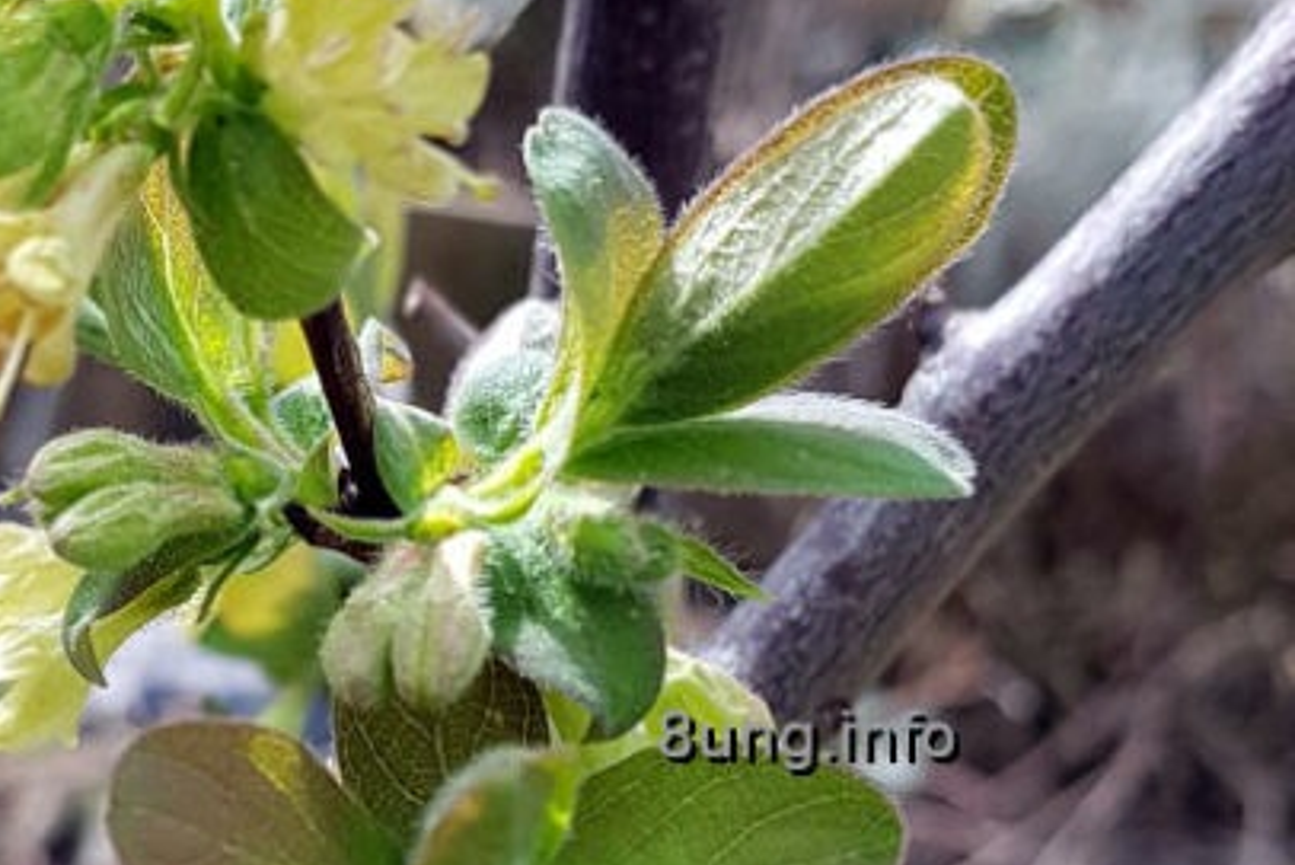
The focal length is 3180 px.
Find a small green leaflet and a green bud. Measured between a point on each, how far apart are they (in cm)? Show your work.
Small green leaflet: pixel (808, 244), depth ≈ 15.6 cm
Green bud: pixel (441, 627), depth ≈ 14.8 cm
Difference across the image ≈ 2.6 cm
Depth difference = 15.6 - 14.8 = 0.8 cm
Distance = √(difference across the image² + depth difference²) = √(2.6² + 0.8²) = 2.7 cm
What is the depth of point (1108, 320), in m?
0.205
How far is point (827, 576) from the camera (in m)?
0.205
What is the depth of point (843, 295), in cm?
15.6
